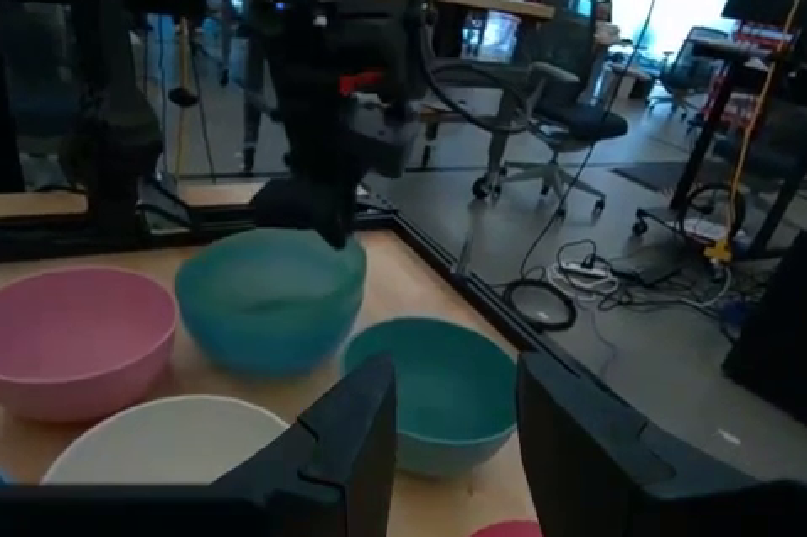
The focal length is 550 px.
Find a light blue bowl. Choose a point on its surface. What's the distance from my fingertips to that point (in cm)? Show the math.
Where the fingertips would meet: pixel (447, 374), depth ~ 10.9 cm
Light blue bowl: pixel (268, 288), depth ~ 55.4 cm
Ahead = object depth - fingertip depth = 55.4 - 10.9 = 44.5 cm
Right of the fingertips ~ -13.7 cm
Down from the fingertips ~ -1.0 cm
Distance = sqrt(ahead**2 + right**2 + down**2) = sqrt(44.5**2 + (-13.7)**2 + (-1.0)**2) = 46.6 cm
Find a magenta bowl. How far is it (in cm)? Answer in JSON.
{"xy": [66, 337], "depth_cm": 47.4}
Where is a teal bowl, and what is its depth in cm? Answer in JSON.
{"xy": [452, 366], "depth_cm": 49.5}
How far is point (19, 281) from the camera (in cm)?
45.2
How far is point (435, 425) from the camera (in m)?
0.469
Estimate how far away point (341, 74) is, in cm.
40.6
